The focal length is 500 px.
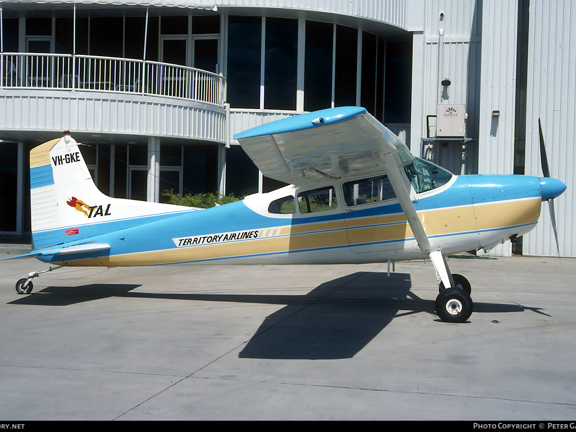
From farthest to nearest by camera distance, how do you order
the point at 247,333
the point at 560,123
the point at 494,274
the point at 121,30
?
the point at 121,30 → the point at 560,123 → the point at 494,274 → the point at 247,333

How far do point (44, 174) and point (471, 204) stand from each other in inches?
274

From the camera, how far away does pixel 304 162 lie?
6.41 m

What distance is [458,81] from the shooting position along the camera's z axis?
16702 mm

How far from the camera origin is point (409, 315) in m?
7.36

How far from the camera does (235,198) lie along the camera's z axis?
15.5m

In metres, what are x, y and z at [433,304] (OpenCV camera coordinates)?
(2.36, 1.43, 8.21)

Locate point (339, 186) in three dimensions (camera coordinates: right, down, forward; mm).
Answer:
(777, -447, 7572)

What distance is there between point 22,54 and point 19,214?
5.82 meters

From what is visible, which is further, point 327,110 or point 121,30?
point 121,30

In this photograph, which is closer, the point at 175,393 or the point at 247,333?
the point at 175,393

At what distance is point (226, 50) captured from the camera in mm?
16626

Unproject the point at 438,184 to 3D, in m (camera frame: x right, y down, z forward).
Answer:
(2.23, -0.47, 7.47)

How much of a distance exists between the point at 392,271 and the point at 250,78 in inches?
348

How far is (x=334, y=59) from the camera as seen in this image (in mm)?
17247

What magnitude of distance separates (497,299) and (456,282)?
83 cm

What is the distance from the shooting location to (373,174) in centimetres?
743

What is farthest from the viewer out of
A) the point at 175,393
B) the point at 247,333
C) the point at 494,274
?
the point at 494,274

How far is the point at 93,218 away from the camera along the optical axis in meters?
8.49

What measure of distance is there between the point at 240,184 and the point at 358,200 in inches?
382

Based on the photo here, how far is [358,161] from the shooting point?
6.77 m

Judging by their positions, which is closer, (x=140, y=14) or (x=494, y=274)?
(x=494, y=274)

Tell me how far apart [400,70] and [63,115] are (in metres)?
11.8
